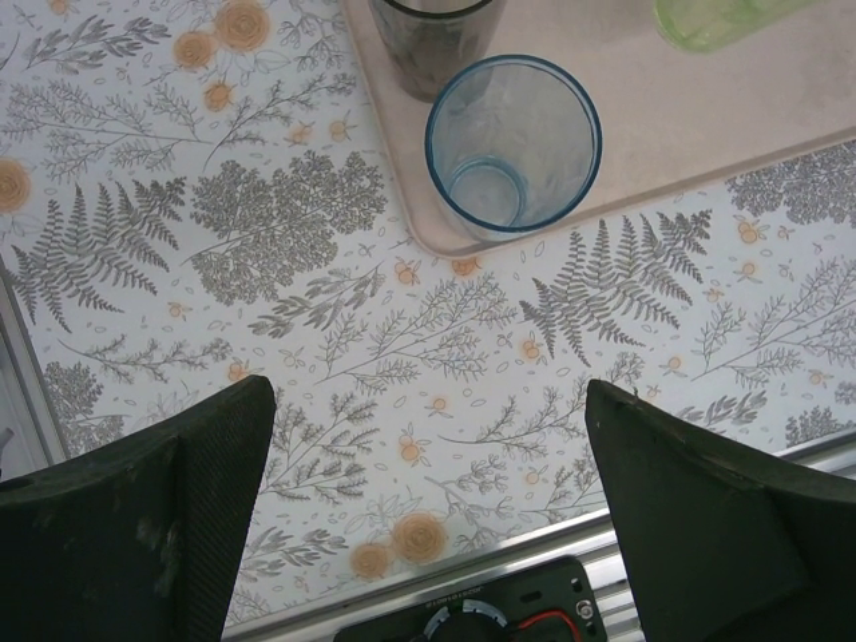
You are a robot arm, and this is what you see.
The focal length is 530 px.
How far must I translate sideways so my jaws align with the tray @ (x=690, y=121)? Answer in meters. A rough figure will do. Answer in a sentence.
The arm's lateral step to align the jaws with the tray is 0.19m right.
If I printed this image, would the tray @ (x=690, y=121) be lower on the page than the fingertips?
No.
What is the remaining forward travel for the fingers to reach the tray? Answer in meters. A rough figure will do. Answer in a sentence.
The gripper's remaining advance to be level with the tray is 0.28m.
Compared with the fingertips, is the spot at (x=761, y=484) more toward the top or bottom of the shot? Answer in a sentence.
The spot at (x=761, y=484) is closer to the bottom edge than the fingertips.
